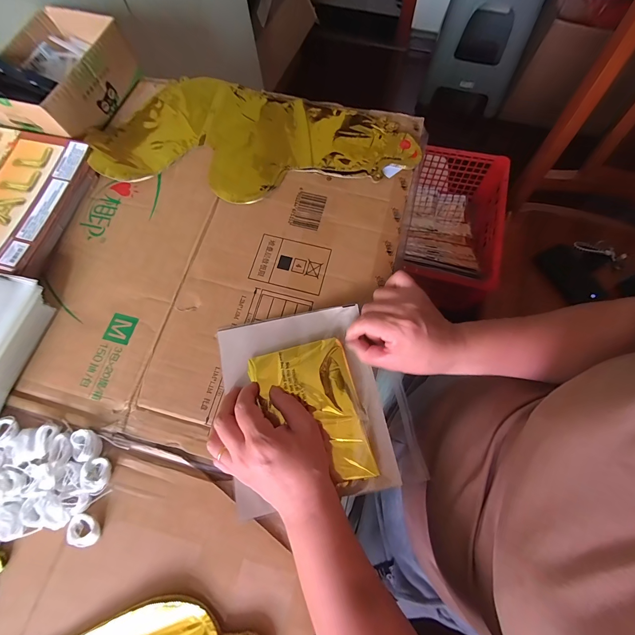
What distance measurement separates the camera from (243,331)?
0.350m

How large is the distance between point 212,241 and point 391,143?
0.283 metres

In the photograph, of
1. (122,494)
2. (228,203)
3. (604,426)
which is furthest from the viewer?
(228,203)

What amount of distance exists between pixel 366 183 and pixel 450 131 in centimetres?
167.0

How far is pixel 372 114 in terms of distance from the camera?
1.475 feet

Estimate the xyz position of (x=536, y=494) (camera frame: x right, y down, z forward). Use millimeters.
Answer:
(140, 113, 193)

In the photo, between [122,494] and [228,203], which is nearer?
[122,494]

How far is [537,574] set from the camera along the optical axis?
0.173 metres

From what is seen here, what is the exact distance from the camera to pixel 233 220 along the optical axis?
0.395m

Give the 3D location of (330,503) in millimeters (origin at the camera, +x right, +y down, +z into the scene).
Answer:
(11, 161, 262)

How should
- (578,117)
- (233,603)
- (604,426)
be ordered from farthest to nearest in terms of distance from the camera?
1. (578,117)
2. (233,603)
3. (604,426)

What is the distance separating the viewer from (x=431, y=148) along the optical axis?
2.477 ft

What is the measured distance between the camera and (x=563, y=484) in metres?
0.184

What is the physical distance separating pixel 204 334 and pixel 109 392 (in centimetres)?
12.0

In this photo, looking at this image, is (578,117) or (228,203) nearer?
(228,203)

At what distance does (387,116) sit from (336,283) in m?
0.282

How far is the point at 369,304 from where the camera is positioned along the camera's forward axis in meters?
0.320

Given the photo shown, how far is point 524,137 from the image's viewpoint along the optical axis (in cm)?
162.1

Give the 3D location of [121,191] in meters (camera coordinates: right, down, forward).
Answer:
(-0.275, -0.177, 0.425)

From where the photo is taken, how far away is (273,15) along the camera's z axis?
4.714 ft

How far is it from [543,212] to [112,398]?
106.4 cm

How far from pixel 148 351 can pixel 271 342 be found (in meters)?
0.143

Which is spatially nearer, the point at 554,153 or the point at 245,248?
the point at 245,248
